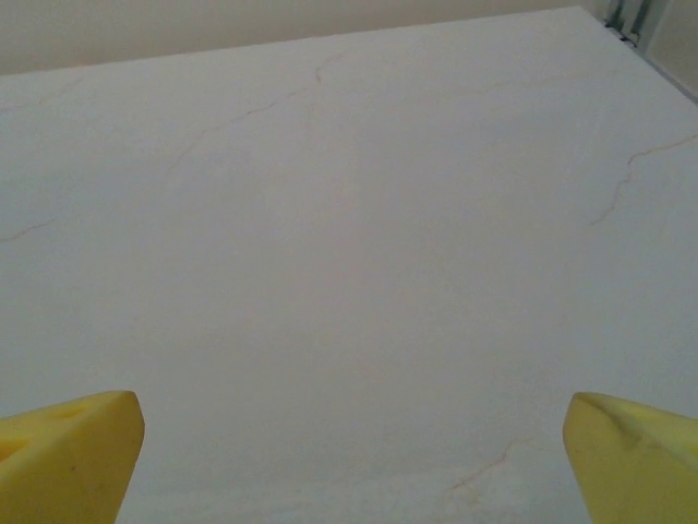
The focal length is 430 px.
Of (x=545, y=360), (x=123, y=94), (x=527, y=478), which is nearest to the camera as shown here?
(x=527, y=478)

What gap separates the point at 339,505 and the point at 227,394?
0.201ft

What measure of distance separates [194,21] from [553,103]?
320mm

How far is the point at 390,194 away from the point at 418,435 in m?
0.132

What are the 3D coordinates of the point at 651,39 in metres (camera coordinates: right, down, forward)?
(0.269, -0.196, 0.374)

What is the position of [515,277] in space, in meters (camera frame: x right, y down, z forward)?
(0.077, 0.007, 0.196)

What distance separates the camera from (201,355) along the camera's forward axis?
18.5 centimetres

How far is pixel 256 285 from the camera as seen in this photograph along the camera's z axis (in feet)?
0.680

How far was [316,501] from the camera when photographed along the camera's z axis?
0.473ft

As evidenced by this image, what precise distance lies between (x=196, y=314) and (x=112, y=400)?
0.381ft

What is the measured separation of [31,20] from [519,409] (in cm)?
49.3

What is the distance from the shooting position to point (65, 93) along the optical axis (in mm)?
358

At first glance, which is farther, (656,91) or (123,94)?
(123,94)

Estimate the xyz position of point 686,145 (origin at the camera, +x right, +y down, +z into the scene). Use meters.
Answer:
(0.197, -0.067, 0.246)

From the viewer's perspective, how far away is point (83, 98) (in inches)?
13.75

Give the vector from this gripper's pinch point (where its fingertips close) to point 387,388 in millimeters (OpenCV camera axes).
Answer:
(15, 16, 74)

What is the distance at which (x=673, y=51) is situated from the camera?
14.08 inches

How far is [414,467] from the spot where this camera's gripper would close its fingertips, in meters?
0.069

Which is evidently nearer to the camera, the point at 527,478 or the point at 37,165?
the point at 527,478

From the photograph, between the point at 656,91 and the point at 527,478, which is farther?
the point at 656,91

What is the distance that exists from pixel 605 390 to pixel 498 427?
0.144 ft

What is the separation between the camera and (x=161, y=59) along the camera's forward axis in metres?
0.386

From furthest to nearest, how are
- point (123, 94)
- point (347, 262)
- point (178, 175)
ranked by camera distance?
1. point (123, 94)
2. point (178, 175)
3. point (347, 262)

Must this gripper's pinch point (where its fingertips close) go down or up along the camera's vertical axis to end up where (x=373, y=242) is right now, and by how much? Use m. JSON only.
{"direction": "up", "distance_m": 0.043}

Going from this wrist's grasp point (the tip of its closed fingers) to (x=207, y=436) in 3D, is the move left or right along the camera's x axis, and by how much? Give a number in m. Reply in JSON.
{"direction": "left", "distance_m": 0.054}

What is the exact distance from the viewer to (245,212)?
24.2 cm

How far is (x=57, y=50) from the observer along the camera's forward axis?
0.401 m
